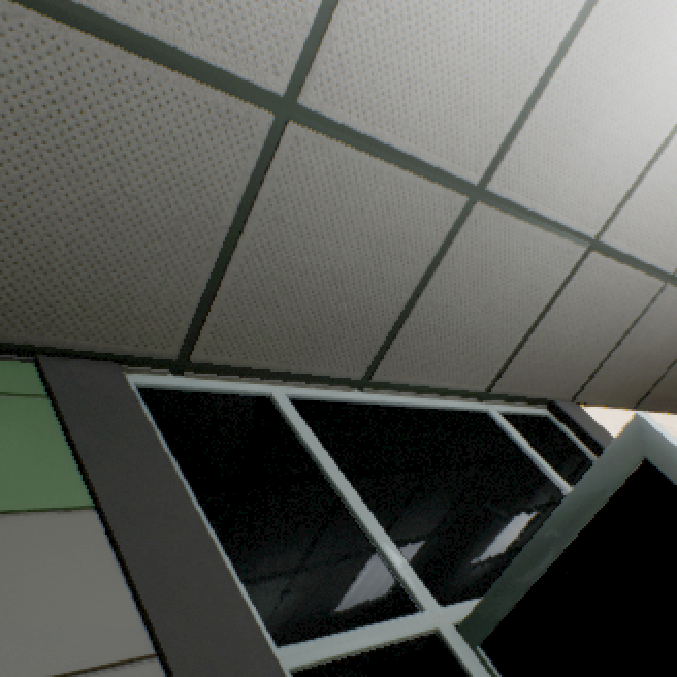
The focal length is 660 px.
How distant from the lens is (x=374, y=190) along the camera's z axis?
2.61m

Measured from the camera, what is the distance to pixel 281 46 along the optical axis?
2123 mm

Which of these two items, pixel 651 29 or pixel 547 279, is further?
pixel 547 279

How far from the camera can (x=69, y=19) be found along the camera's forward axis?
181 centimetres

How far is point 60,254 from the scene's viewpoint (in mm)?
2103

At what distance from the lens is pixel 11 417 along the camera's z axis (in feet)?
6.47

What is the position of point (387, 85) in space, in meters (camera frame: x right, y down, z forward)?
(0.16, -0.81, 2.39)

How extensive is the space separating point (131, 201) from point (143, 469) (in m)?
0.82

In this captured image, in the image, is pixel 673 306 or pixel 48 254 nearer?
pixel 48 254

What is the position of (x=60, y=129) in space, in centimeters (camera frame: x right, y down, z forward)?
(-75, -54, 192)

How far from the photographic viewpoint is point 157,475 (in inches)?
79.1

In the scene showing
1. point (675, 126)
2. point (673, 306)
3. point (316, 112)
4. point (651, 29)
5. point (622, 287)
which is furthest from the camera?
point (673, 306)

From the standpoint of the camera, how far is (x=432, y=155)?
266 cm

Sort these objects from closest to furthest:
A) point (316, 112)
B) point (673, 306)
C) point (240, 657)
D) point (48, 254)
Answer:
point (240, 657) < point (48, 254) < point (316, 112) < point (673, 306)

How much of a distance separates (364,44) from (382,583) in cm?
173

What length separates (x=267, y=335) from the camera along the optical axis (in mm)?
2740

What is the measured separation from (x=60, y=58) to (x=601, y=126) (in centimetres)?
222

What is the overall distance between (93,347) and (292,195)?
2.86ft

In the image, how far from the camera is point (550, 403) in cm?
443

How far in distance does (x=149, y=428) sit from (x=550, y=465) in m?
2.44

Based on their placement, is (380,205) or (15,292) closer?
(15,292)

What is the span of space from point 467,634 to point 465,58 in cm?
197

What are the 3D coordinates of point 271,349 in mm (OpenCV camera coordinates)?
(-282, 69, 2798)
